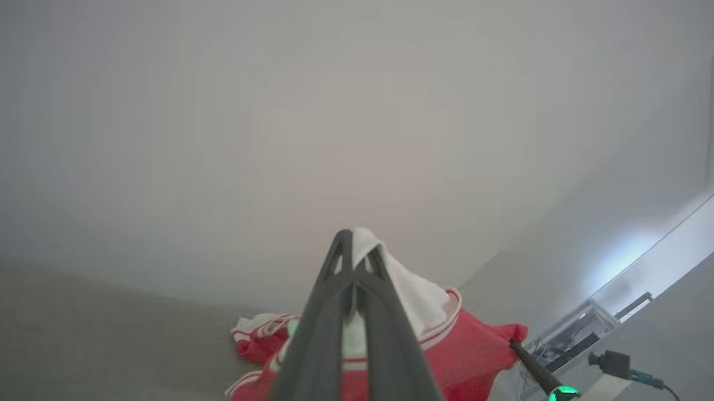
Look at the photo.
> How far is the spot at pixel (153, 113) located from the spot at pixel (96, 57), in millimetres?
Roughly 77 millimetres.
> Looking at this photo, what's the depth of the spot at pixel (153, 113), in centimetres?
Roughly 30.2 centimetres.
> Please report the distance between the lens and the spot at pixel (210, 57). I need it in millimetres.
Roughly 288 millimetres.
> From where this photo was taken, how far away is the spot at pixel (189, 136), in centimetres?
Roughly 32.3 centimetres.
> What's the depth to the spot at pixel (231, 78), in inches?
Roughly 11.8 inches.
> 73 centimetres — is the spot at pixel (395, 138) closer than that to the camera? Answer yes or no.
Yes.
